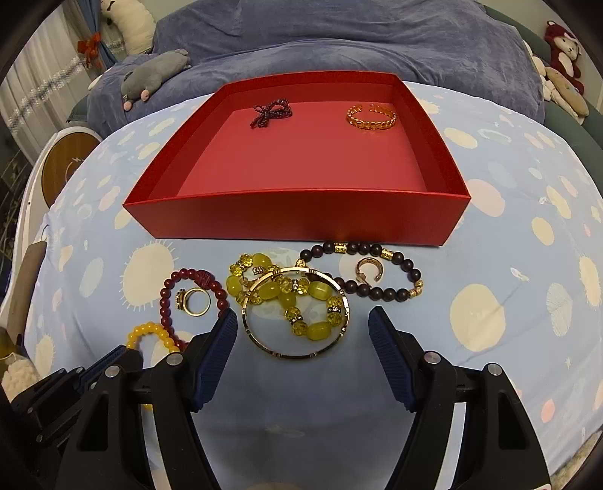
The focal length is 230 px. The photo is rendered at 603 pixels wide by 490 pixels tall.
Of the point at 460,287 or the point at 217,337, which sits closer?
the point at 217,337

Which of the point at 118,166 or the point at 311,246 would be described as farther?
the point at 118,166

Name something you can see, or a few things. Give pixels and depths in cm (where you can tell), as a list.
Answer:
- gold bangle [297, 313]
- red box [297, 210]: 13.2 cm

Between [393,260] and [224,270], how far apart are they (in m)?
0.115

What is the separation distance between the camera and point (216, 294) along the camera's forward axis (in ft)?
0.478

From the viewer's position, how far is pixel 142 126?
0.376m

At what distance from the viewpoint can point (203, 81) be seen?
67.6 cm

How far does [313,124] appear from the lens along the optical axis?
0.242m

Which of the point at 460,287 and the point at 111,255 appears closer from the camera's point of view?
the point at 460,287

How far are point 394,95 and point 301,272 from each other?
26.6 cm

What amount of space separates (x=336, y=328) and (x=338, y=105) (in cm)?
27.6

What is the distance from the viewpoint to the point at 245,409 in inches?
4.30

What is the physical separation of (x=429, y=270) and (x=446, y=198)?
0.052 meters

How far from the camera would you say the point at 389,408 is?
10.0cm

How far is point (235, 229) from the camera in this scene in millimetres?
156

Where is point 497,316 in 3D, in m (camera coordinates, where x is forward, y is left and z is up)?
(0.112, -0.131, -0.042)

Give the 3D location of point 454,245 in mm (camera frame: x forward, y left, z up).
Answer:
(144, -110, 6)

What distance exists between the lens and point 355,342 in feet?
0.405
